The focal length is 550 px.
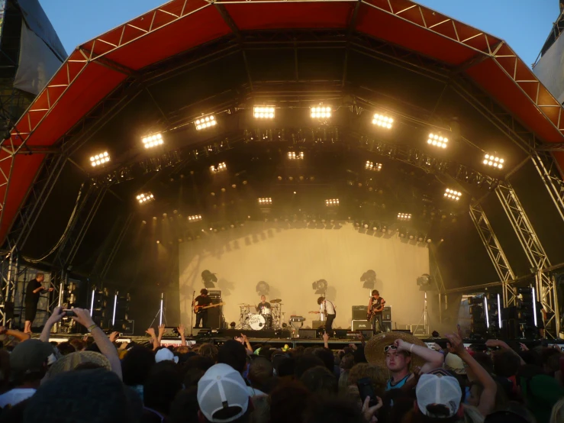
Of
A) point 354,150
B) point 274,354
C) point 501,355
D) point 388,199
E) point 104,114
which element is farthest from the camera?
point 388,199

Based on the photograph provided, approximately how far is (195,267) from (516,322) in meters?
14.1

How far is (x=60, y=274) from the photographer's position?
16.2m

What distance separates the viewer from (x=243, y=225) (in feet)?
81.5

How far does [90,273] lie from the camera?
18266mm

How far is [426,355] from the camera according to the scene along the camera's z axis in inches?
136

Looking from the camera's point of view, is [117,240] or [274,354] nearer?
[274,354]

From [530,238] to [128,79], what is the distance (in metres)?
12.1

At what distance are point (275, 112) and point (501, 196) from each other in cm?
728

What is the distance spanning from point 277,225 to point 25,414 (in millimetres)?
23636

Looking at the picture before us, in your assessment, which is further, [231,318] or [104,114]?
[231,318]

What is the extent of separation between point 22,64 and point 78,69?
748cm

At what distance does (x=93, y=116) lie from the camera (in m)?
14.6

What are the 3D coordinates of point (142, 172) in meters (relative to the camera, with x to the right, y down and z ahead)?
(-4.32, -1.22, 16.94)

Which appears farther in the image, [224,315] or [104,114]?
[224,315]

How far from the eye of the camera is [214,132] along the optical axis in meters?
16.9

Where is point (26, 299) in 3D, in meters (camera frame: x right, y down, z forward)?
(-6.49, 2.24, 13.91)

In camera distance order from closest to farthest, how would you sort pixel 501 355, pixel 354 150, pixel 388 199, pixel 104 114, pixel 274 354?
pixel 501 355, pixel 274 354, pixel 104 114, pixel 354 150, pixel 388 199

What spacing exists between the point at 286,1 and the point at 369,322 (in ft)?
42.5

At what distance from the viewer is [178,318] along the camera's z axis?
24047 mm

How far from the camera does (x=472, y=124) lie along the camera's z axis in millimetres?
15359

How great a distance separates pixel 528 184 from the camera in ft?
49.9

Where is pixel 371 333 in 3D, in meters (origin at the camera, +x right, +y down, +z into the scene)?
(2.52, 3.43, 15.45)
